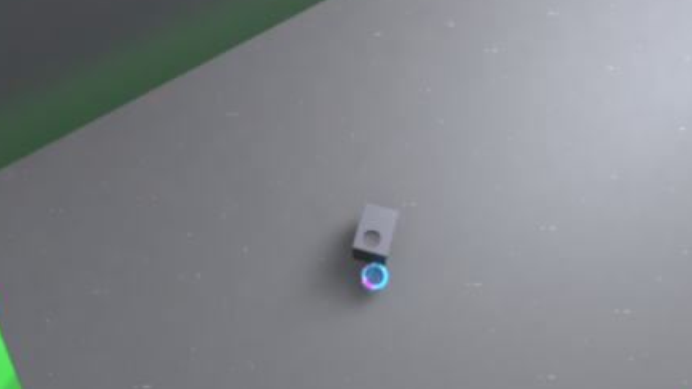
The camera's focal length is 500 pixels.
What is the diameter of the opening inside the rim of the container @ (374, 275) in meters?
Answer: 0.026
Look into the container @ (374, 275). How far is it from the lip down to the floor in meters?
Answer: 0.026
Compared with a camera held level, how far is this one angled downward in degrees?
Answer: 68
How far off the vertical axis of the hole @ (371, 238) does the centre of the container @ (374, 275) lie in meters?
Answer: 0.044
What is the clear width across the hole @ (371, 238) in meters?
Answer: 0.025
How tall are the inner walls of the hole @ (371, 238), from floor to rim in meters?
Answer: 0.010
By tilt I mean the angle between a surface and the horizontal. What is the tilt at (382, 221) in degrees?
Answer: 1
